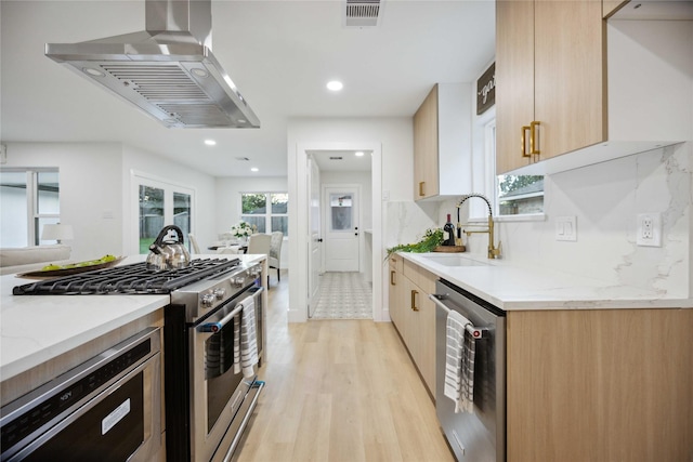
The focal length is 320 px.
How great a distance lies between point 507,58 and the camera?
5.11ft

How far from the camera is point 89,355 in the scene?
790 millimetres

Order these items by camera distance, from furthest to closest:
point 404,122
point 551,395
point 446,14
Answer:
point 404,122
point 446,14
point 551,395

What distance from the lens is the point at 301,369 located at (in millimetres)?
2449

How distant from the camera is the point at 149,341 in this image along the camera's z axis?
1014 millimetres

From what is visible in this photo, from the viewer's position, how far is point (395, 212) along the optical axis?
3627mm

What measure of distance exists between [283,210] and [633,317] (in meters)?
7.96

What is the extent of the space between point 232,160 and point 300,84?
3.95 m

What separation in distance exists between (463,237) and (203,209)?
6754 millimetres

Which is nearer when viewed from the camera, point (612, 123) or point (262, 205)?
point (612, 123)

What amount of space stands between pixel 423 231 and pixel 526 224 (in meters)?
1.71

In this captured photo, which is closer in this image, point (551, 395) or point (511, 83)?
point (551, 395)

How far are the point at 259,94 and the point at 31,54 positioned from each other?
1681 mm

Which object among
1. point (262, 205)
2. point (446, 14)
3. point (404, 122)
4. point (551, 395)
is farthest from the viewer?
point (262, 205)

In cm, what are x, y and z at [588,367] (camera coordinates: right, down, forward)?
(76, 43, 99)

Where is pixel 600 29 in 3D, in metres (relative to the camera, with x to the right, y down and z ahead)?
(0.81, -0.64, 1.00)

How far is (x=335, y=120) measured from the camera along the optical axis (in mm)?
3615

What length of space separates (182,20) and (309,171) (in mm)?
2221

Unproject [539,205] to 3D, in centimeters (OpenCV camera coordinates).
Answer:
(121, -16, 197)

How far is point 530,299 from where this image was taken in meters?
1.01

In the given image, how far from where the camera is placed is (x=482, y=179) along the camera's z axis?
2.75 metres

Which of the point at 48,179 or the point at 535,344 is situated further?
the point at 48,179

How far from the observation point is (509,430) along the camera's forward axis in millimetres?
1005
